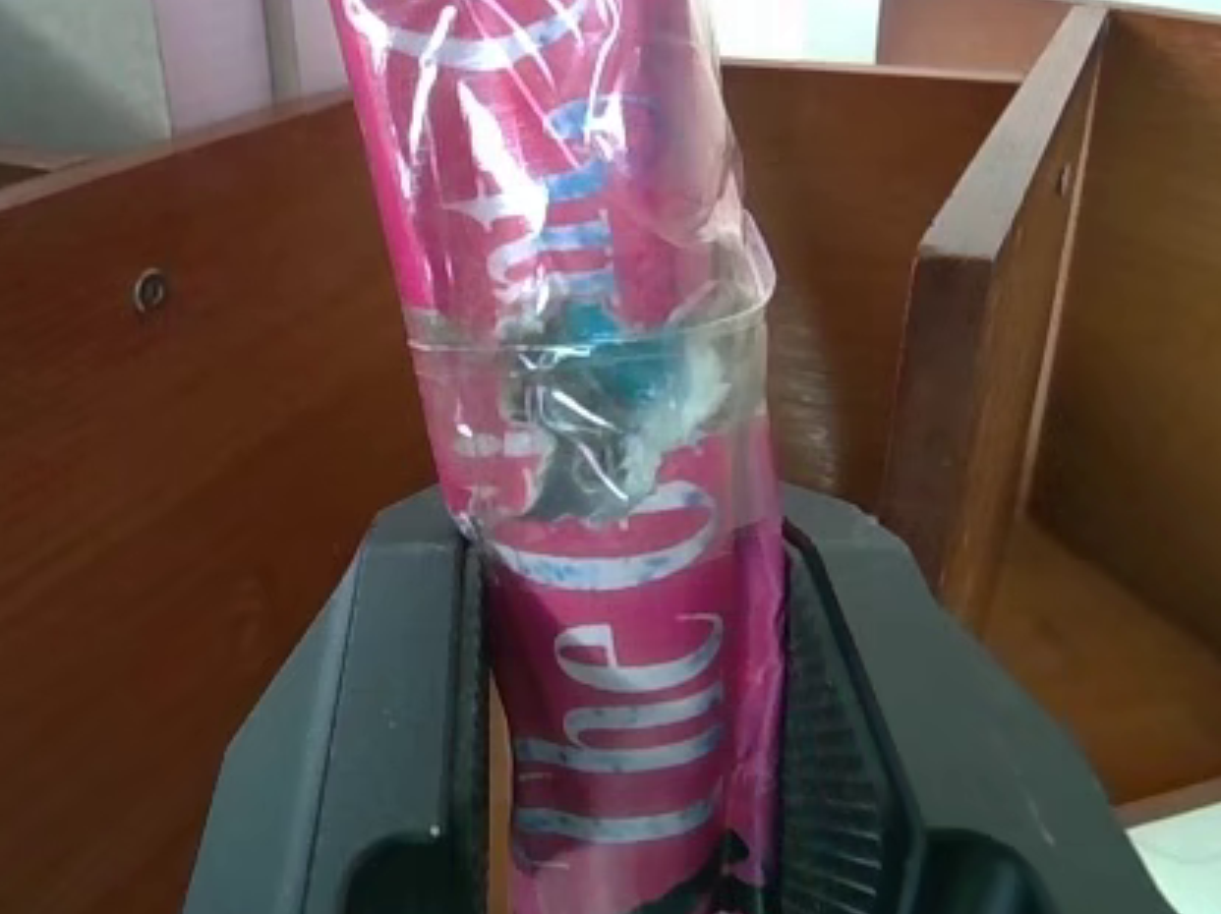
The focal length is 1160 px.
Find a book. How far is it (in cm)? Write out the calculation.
Location: (541, 275)
Opposite edges: (431, 435), (764, 371)
Span in the image = sqrt((764 - 431)**2 + (435 - 371)**2) = 339 px
Physical span ~ 2.2 cm
Depth = focal length * physical span / span in the image = 1160 * 2.2 / 339 = 7.5 cm
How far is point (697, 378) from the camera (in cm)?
7.2
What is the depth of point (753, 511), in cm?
7.7
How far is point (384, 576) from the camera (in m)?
0.077
